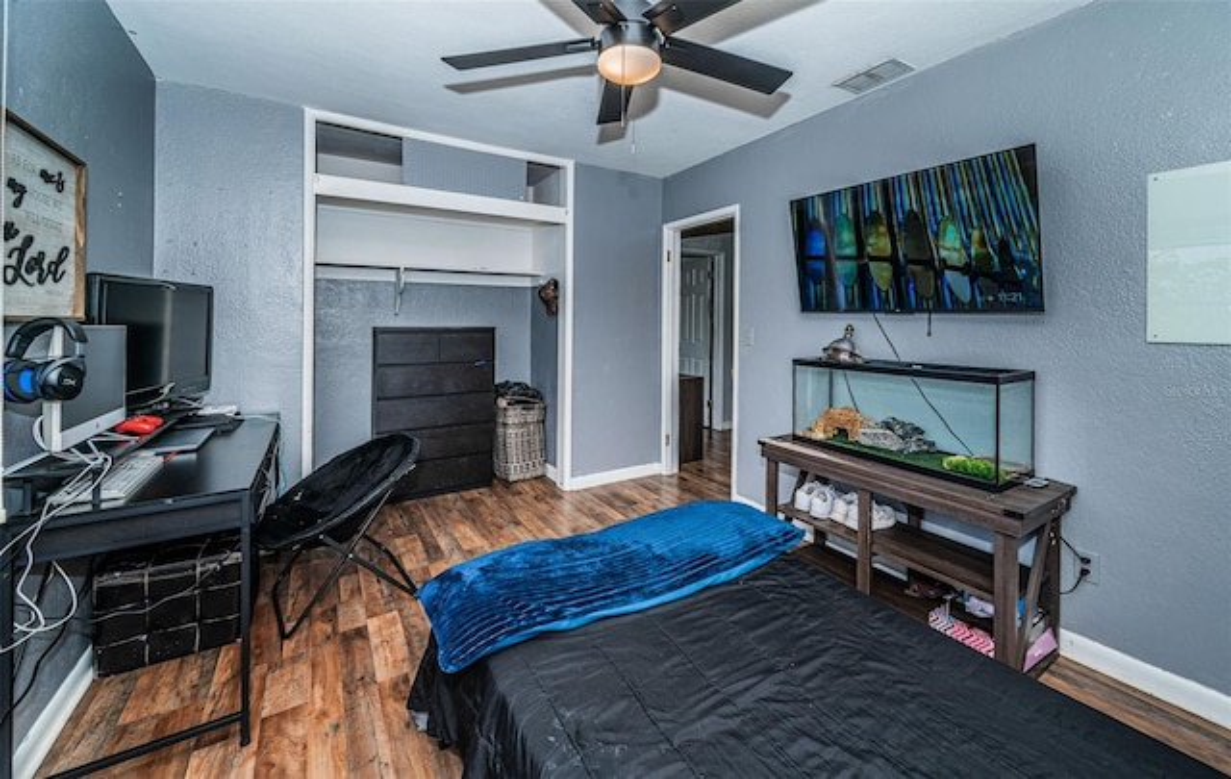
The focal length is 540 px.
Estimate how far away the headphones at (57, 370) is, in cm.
135.6
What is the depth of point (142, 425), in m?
2.04
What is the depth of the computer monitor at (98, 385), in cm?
159.2
